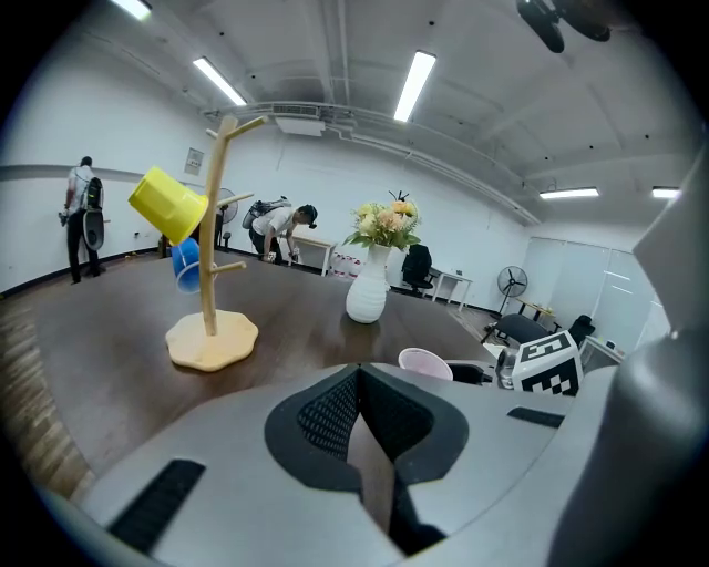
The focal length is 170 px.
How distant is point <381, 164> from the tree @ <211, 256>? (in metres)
~3.73 meters.
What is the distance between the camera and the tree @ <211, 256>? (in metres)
~0.19 meters.
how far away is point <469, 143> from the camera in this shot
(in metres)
~2.52 meters.
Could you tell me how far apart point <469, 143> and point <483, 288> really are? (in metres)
~3.36 meters.
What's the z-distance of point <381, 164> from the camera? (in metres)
~2.97 meters.
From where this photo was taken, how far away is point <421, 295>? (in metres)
~3.40 meters.
